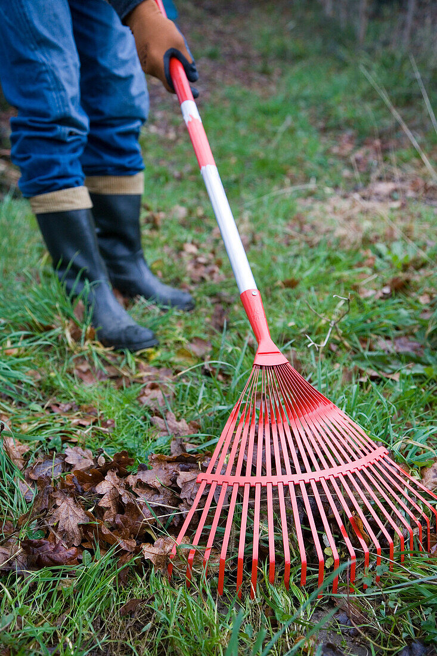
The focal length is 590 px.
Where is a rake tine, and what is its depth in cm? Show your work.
Location: (257, 494)
Edge pixels: (253, 596), (263, 372)
Apparent size = sqrt((263 - 253)^2 + (596 - 372)^2) = 224 px
Real size: about 34.0 cm
Depth = focal length * real size / apparent size = 590 * 34.0 / 224 = 89.6 cm
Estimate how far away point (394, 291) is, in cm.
151.5
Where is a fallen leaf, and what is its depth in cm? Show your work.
Location: (49, 552)
Edge pixels: (22, 548), (77, 557)
Apparent size = sqrt((77 - 22)^2 + (557 - 548)^2) = 56 px
Real size: about 8.5 cm
Depth = focal length * real size / apparent size = 590 * 8.5 / 56 = 89.6 cm
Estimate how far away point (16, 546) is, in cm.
92.6
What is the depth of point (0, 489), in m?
1.005
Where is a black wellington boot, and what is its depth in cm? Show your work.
Location: (90, 268)
Edge pixels: (52, 212), (132, 349)
Apparent size = sqrt((132 - 52)^2 + (349 - 212)^2) = 159 px
Real size: about 37.2 cm
Depth = focal length * real size / apparent size = 590 * 37.2 / 159 = 138.0 cm
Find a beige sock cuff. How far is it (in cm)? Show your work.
Location: (61, 201)
Edge pixels: (30, 204), (89, 197)
Apparent size = sqrt((89 - 30)^2 + (204 - 197)^2) = 59 px
Real size: about 13.2 cm
Depth = focal length * real size / apparent size = 590 * 13.2 / 59 = 132.0 cm
